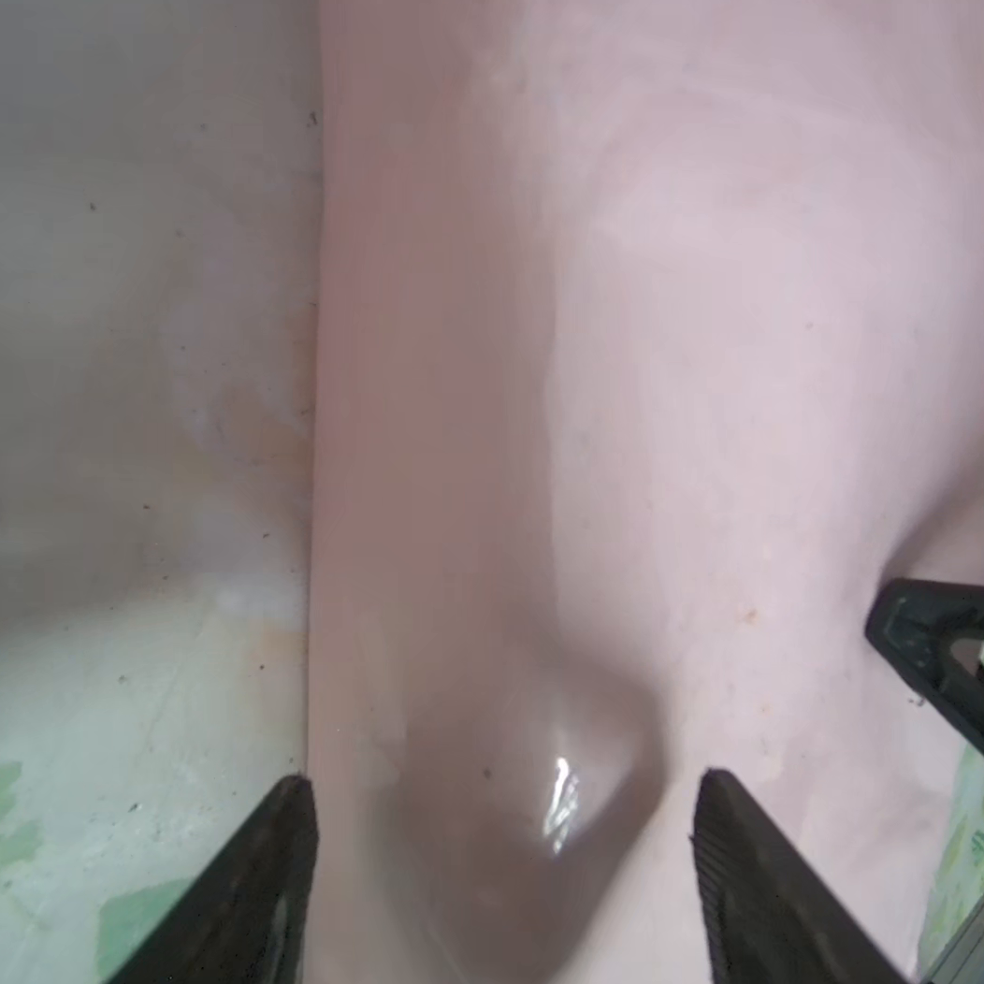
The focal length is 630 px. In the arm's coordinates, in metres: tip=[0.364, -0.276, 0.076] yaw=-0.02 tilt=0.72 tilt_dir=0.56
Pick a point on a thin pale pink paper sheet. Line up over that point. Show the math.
Thin pale pink paper sheet: pixel (678, 141)
Where the gripper would land: (336, 668)
Gap right in the picture ~ 0.004 m
Gap up in the picture ~ 0.085 m
Picture right, in the arm's axes = (cos(yaw), sin(yaw)) = (cos(-0.02), sin(-0.02)) = (1.000, -0.020)
Picture up, in the arm's axes = (-sin(yaw), cos(yaw)) = (0.020, 1.000)
Move = gap right * picture right + gap up * picture up = 0.004 * (1.000, -0.020) + 0.085 * (0.020, 1.000) = (0.006, 0.085) m
Target = tip + move = (0.364, -0.276) + (0.006, 0.085) = (0.370, -0.191) m
Length of the move = sqrt(0.006**2 + 0.085**2) = 0.085 m
Already lined up (within 0.02 m)? 0.085 >= 0.02, so no
